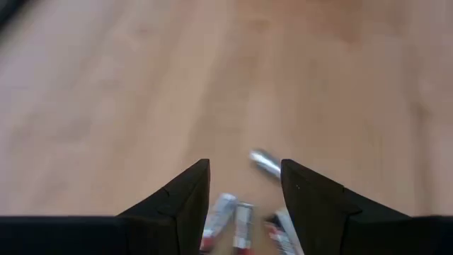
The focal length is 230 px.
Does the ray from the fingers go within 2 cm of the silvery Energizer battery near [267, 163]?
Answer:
no
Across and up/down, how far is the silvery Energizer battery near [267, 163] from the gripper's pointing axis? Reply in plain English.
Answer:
To center the silvery Energizer battery near [267, 163] on the tool axis, the gripper moves 2.2 cm to the right and 3.5 cm down.
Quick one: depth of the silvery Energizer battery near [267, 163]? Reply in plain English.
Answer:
Looking through the camera, the silvery Energizer battery near [267, 163] is about 18.8 cm away.
